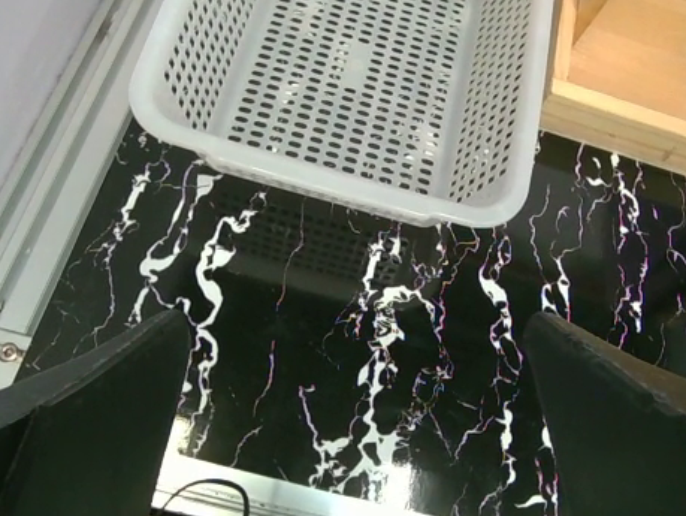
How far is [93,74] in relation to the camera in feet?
1.65

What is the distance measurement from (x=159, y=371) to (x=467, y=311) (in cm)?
35.8

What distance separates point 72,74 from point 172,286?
218mm

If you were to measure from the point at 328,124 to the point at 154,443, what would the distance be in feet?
1.30

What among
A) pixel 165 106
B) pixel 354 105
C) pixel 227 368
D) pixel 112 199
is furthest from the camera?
pixel 354 105

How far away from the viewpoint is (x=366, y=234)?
0.47 m

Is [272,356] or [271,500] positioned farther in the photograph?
[272,356]

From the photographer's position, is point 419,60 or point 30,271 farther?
point 419,60

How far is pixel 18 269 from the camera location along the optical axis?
1.407ft

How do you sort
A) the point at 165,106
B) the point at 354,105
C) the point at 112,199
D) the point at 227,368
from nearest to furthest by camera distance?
the point at 165,106 < the point at 227,368 < the point at 112,199 < the point at 354,105

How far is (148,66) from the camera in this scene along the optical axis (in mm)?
372

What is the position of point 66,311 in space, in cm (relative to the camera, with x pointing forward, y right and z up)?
(41.9, -19.5, -3.8)

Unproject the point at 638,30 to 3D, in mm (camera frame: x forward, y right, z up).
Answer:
(582, 307, 235)

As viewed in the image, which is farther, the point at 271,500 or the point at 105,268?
the point at 105,268

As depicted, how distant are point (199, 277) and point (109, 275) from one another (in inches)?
2.51

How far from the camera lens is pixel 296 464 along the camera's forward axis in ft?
1.33

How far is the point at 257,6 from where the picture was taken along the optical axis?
0.52 metres

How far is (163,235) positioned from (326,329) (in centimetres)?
14.2

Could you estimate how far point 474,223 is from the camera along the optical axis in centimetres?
36.8

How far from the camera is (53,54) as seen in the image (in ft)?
1.62

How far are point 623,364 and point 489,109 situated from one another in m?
0.38

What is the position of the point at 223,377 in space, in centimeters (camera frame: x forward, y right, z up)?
(41.8, -8.4, -8.5)

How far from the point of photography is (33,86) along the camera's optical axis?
1.579 ft
